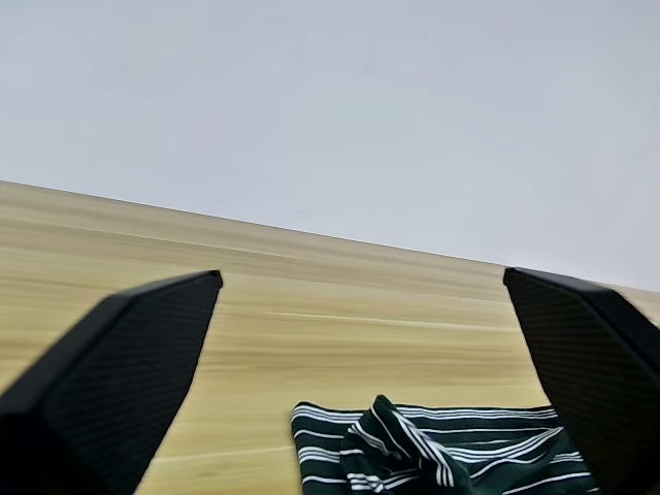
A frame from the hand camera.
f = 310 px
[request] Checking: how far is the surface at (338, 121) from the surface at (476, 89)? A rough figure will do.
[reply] 27 cm.
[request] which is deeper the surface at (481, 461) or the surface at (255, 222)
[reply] The surface at (255, 222).
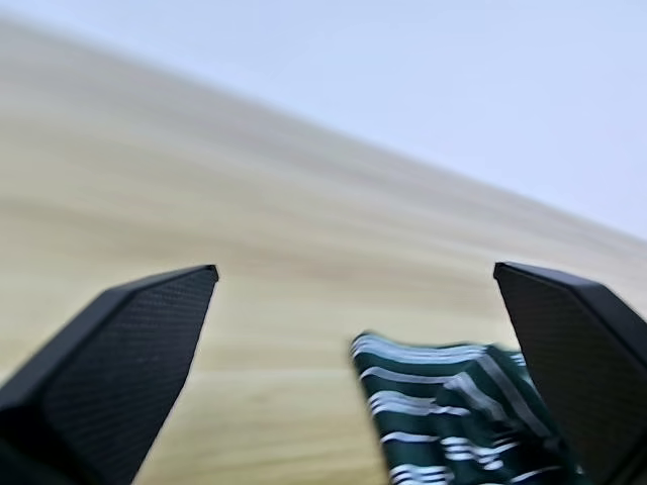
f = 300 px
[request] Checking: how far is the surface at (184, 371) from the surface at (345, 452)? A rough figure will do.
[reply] 13 cm.
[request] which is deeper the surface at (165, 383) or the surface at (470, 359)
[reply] The surface at (470, 359).
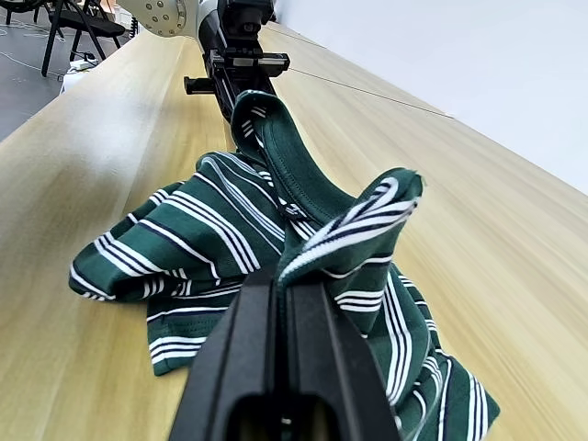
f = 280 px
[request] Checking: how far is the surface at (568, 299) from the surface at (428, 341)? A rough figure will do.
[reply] 23 cm.
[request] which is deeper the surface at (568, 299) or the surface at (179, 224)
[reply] The surface at (568, 299).
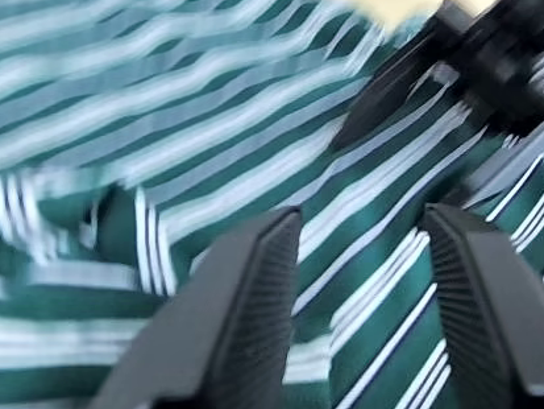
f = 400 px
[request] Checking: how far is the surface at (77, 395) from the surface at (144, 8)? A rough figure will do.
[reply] 22 cm.
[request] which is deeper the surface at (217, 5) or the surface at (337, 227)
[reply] The surface at (217, 5).
